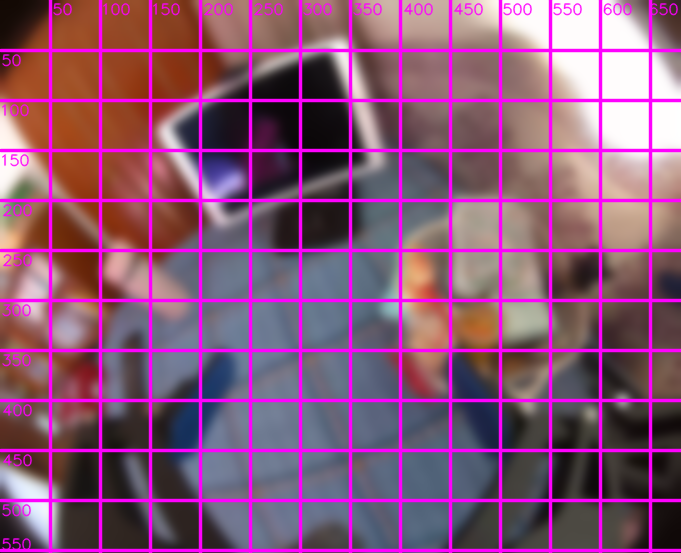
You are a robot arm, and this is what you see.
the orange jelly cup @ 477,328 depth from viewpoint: 17.4 cm.
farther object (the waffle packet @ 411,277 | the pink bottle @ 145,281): The pink bottle.
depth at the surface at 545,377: 13.9 cm.
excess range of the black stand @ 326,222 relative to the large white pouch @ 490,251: 18.6 cm.
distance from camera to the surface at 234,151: 25.9 cm.
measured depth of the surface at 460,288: 19.6 cm.
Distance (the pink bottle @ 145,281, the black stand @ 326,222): 28.5 cm.
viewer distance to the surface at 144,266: 30.2 cm.
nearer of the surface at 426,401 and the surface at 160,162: The surface at 426,401.
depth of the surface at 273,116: 23.7 cm.
